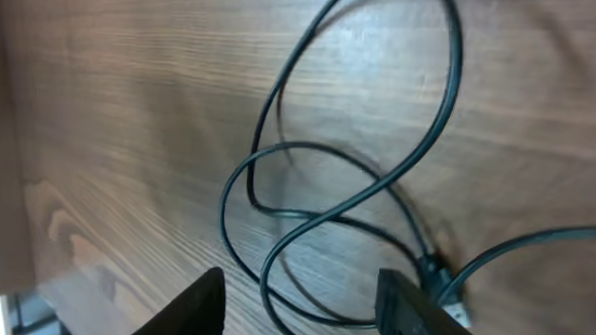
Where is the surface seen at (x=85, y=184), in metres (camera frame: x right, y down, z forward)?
(-0.250, 0.020, 0.417)

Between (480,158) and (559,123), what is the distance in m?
0.029

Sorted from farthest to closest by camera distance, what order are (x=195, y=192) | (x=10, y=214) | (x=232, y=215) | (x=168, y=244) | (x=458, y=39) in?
(x=10, y=214), (x=168, y=244), (x=195, y=192), (x=232, y=215), (x=458, y=39)

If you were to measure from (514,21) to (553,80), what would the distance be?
0.085 ft

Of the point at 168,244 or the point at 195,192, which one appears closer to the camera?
the point at 195,192

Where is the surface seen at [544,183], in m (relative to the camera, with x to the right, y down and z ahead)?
(0.091, 0.006, 0.127)

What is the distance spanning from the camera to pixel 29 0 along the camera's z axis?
17.30 inches

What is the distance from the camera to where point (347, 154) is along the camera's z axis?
7.06 inches

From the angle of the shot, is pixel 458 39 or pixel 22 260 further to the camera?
pixel 22 260

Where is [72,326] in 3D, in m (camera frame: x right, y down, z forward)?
(-0.346, 0.244, 0.550)

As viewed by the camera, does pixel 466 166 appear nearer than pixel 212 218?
Yes

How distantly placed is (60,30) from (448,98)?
43.3 centimetres

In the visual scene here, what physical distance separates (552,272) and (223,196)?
189mm

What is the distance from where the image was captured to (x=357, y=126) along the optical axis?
0.173 m

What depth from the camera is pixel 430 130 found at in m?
0.150

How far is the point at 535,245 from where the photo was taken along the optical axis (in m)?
0.132

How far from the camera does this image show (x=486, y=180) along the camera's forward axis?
14.0 cm

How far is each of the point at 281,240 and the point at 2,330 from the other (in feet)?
6.350

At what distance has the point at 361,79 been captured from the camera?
0.167 m

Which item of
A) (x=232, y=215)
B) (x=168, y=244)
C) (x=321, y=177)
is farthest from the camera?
(x=168, y=244)

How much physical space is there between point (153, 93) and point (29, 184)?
430mm

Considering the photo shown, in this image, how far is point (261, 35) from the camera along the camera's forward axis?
0.665ft

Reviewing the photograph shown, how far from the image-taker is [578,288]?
0.126m
